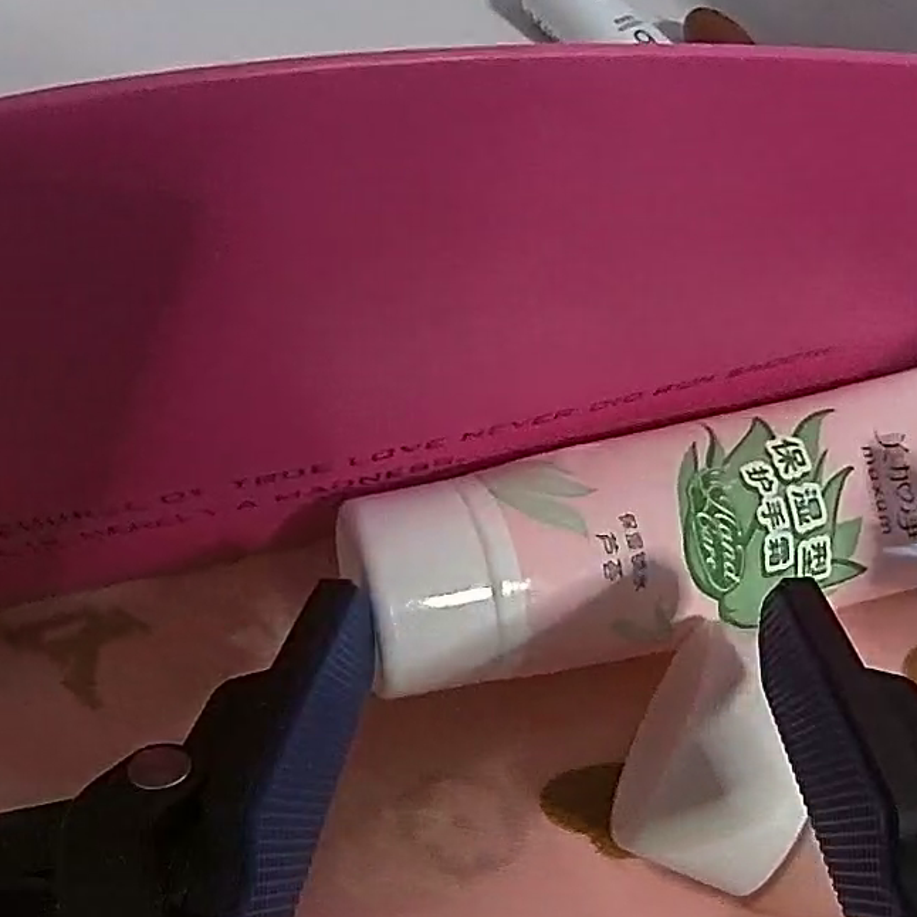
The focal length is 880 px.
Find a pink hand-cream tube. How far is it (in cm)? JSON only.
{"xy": [577, 555], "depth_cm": 12.8}
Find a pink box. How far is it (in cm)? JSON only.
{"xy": [95, 171], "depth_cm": 7.0}
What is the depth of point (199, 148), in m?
0.074
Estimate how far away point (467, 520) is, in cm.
12.6
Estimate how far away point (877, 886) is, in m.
0.068
